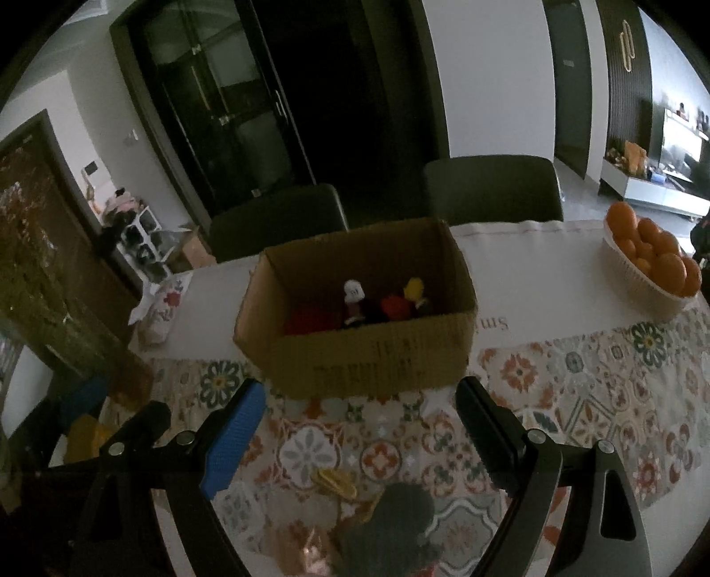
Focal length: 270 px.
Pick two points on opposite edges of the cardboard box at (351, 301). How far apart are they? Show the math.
Real size ~ 20.5 cm
Edge pixels: (339, 232), (368, 395)
Size in pixels = sqrt((368 - 339)**2 + (395 - 232)**2) = 166 px
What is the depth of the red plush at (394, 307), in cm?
32.6
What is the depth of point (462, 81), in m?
0.84
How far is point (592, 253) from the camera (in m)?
0.40
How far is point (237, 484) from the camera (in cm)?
28.9
